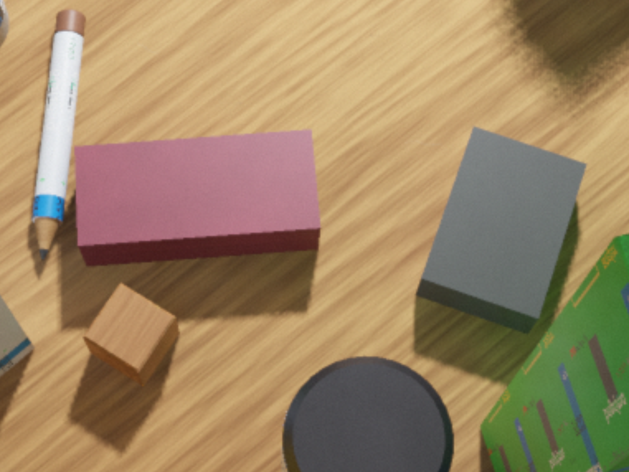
1. Which one is farther, camera-wise: the block at <131, 334> or the can at <364, 454>?
The block.
2. Give me the depth of the marker at <58, 127>. [cm]
~69.2 cm.
3. distance from the marker at <58, 127> to the block at <131, 334>, in cm?
~11.7 cm.
4. What's the distance from my viewpoint to the surface at <53, 80>, in cm?
~70.2 cm.
5. What depth would a depth sensor at the camera report for the surface at <537, 296>, in cm?
~65.7 cm.
6. depth of the surface at <255, 352>
[cm]
~67.4 cm.
